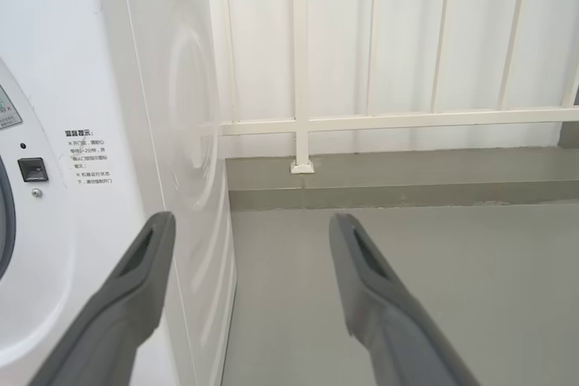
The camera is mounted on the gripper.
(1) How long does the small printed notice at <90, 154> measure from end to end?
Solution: 0.046 m.
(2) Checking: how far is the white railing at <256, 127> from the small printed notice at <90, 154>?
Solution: 0.818 m.
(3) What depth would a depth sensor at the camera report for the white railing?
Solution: 1.099 m.
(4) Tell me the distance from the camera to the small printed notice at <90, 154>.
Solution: 0.306 m.
